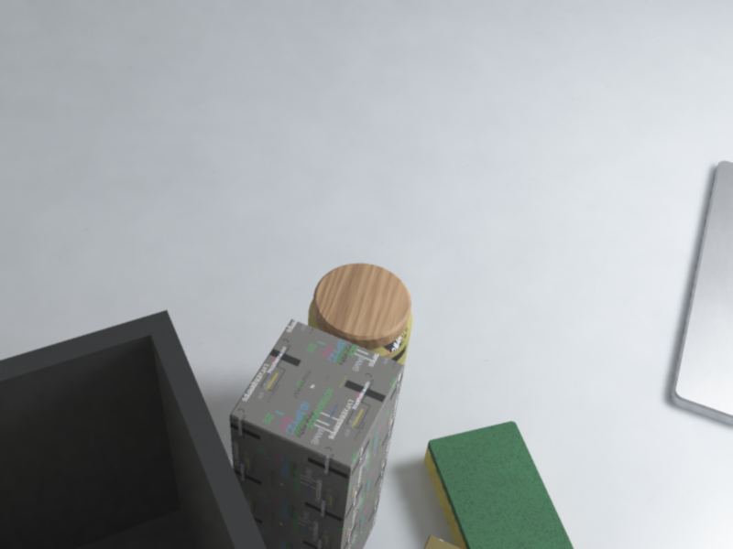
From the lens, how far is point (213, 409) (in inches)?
29.15

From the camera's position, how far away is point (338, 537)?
549mm

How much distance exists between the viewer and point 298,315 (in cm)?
80.8

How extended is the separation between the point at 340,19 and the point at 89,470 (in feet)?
2.23

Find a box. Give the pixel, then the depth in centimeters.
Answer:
(315, 440), 49.2 centimeters

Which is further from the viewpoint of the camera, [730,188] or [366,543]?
[730,188]

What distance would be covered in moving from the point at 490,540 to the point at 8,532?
1.068ft

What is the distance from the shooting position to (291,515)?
1.822ft

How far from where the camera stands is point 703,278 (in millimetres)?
856

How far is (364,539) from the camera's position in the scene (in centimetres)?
65.9

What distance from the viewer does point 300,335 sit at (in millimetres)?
535

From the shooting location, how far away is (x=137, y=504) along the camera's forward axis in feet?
2.12

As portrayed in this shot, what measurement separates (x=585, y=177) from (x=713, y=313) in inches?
7.91

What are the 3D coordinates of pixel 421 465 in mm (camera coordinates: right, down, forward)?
(43, 149, 722)

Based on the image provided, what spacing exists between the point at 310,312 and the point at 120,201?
0.32 metres

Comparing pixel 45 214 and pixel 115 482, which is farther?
pixel 45 214

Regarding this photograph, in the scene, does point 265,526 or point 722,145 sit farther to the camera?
point 722,145

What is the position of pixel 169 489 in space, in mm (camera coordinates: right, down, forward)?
(-139, 152, 652)
